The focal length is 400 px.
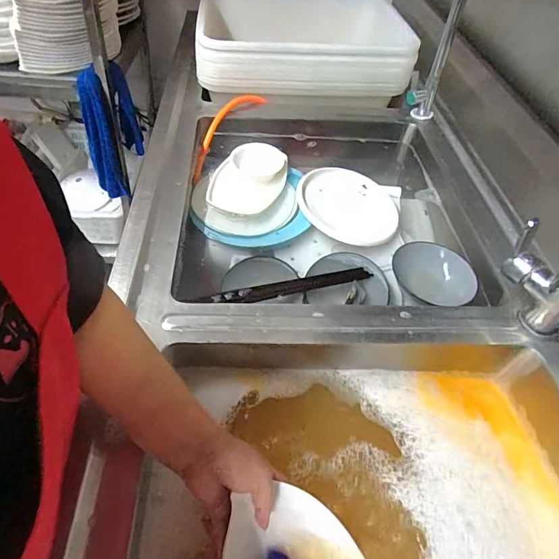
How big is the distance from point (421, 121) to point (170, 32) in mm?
969

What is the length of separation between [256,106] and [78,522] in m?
0.843

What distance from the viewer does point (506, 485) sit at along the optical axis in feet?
1.755

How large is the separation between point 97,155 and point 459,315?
0.999 m

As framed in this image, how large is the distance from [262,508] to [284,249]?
0.421 meters

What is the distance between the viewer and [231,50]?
84.7cm

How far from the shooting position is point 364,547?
0.501m

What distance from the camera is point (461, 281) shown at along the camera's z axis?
27.99 inches

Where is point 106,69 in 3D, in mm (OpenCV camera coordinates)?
(-439, -533, 945)

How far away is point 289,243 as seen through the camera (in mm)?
736

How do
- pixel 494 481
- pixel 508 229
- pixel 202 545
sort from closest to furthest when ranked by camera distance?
pixel 202 545 → pixel 494 481 → pixel 508 229

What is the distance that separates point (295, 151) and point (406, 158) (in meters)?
0.263

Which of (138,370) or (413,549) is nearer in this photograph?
(138,370)

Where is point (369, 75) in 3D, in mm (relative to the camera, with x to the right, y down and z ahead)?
(211, -483, 921)

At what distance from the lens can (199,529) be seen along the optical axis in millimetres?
471

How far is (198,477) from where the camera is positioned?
42.2 centimetres

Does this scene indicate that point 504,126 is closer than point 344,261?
No

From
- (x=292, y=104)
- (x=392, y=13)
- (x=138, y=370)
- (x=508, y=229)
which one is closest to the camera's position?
(x=138, y=370)

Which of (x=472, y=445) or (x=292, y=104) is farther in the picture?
(x=292, y=104)

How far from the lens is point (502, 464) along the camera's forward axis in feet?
1.826

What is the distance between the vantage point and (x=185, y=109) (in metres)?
0.881

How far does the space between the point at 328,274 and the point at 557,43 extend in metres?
0.975

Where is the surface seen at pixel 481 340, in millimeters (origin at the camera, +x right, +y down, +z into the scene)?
(268, 79, 565)
